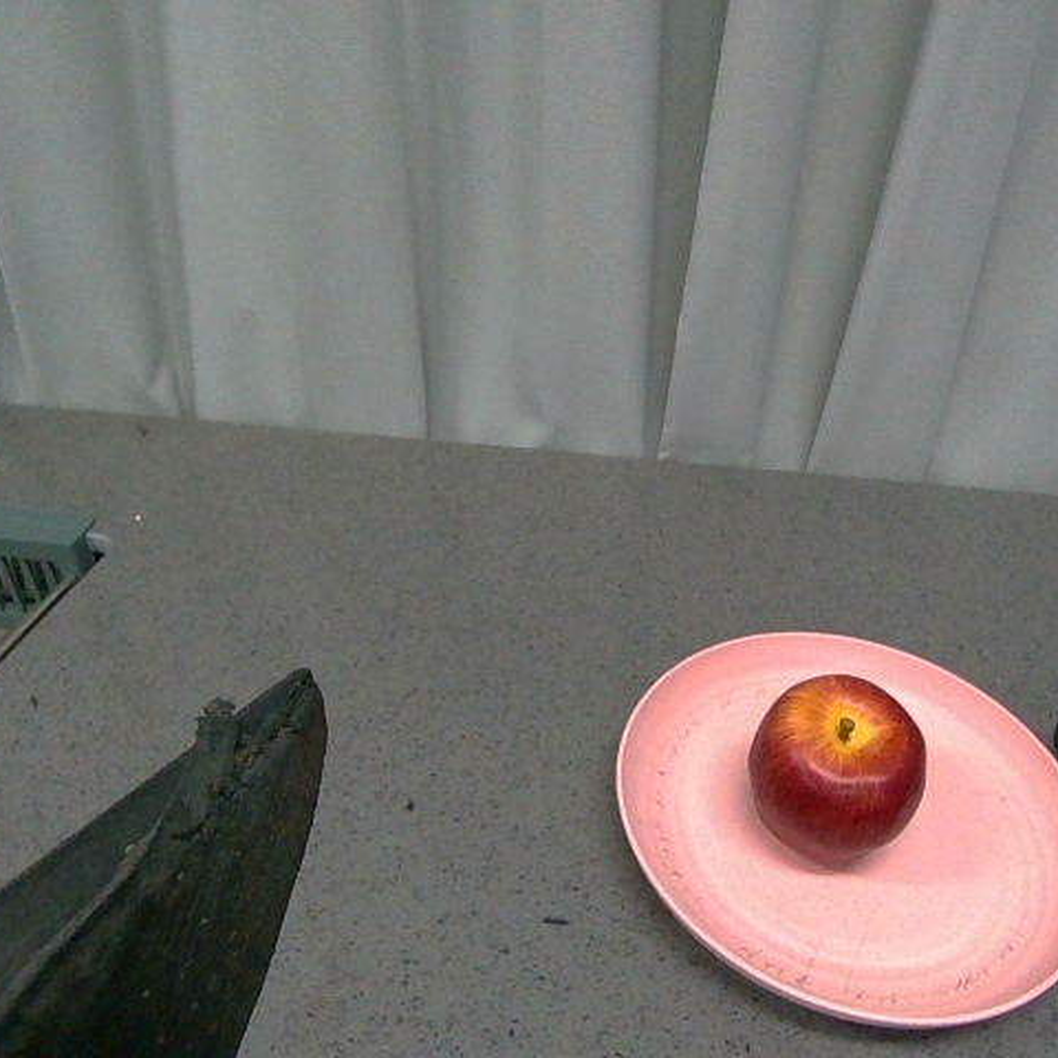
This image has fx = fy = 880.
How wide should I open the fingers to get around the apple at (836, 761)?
0.081 m
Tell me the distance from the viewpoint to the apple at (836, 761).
0.379 m.
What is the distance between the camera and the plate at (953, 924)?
The camera is 0.390 m from the plate at (953, 924).
